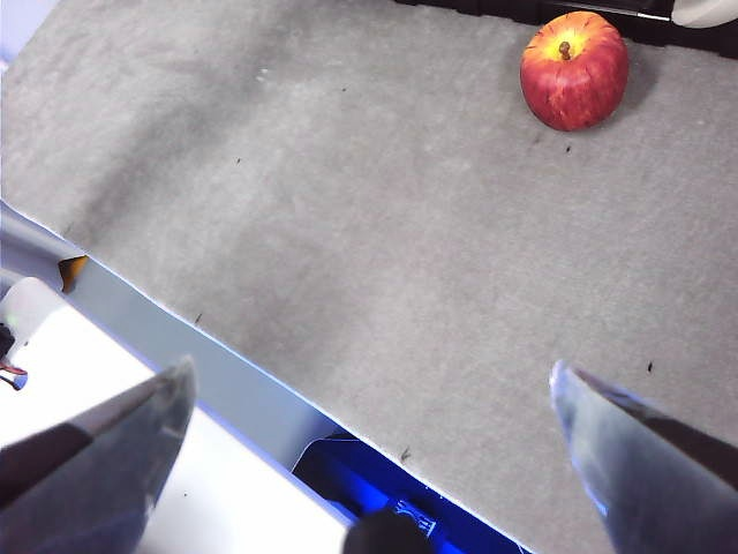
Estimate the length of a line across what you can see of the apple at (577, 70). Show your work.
Actual size ≈ 6.8 cm
Opposite edges: (520, 70), (627, 70)
Size in the image = 627 - 520 = 107 px
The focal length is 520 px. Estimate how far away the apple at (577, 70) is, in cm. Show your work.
Distance = focal length · actual size / size in the image = 520 · 6.8 / 107 = 33.0 cm
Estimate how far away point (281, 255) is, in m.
0.445
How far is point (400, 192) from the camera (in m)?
0.425
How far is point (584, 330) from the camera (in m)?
0.337
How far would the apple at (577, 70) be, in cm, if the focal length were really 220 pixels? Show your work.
Distance = focal length · actual size / size in the image = 220 · 6.8 / 107 = 14.0 cm
